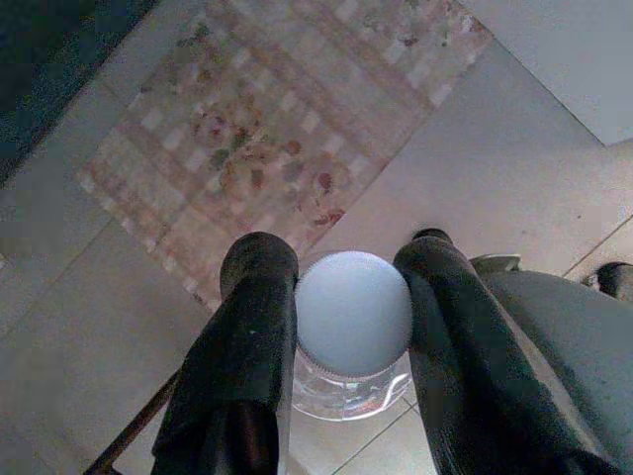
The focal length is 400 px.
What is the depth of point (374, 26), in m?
0.636
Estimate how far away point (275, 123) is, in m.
0.670
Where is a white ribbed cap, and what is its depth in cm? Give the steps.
Position in the image: (352, 296)
Opposite edges: (353, 251), (353, 376)
Apparent size = 376 - 251 = 125 px
Real size: about 2.7 cm
Depth = focal length * real size / apparent size = 400 * 2.7 / 125 = 8.6 cm
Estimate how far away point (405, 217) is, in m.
0.653
